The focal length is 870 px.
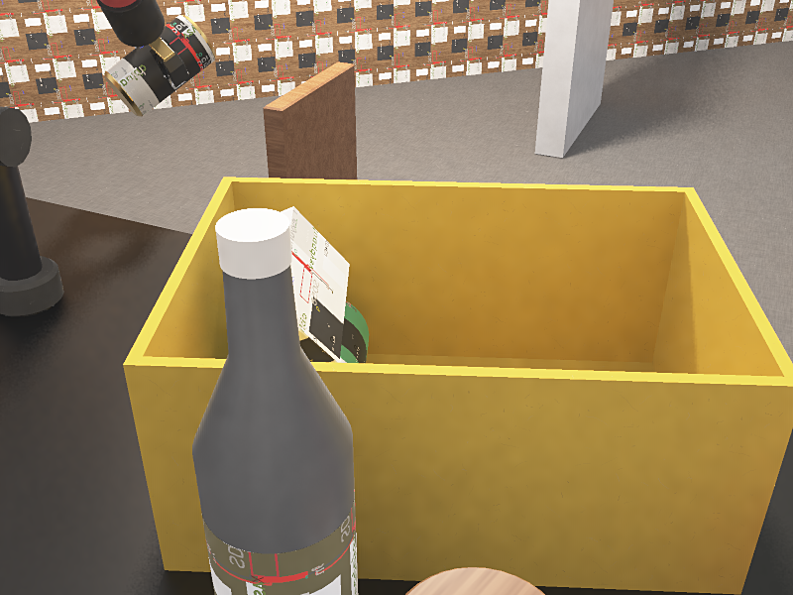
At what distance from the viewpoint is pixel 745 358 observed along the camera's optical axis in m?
0.548

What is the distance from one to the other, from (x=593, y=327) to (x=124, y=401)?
408mm

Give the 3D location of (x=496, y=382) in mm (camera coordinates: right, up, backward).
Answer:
(56, -47, -489)

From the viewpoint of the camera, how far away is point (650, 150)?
2814 mm

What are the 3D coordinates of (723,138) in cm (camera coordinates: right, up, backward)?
(108.4, 52.8, -290.3)

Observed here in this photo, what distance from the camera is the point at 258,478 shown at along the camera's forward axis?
384 mm

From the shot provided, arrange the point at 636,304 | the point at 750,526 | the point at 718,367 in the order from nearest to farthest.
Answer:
the point at 750,526 < the point at 718,367 < the point at 636,304

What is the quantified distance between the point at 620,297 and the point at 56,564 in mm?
484

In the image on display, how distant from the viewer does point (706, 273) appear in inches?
24.92

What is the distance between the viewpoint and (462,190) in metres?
0.703

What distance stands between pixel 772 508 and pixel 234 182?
479 mm

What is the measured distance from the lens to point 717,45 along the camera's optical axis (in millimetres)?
3781

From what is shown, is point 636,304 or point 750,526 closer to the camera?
point 750,526

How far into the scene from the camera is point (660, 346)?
0.754 metres

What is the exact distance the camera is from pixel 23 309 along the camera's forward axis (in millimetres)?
841

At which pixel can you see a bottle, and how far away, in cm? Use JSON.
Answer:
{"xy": [272, 435], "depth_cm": 38.2}

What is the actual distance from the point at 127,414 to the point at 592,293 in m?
0.403

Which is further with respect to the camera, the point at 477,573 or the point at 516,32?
the point at 516,32
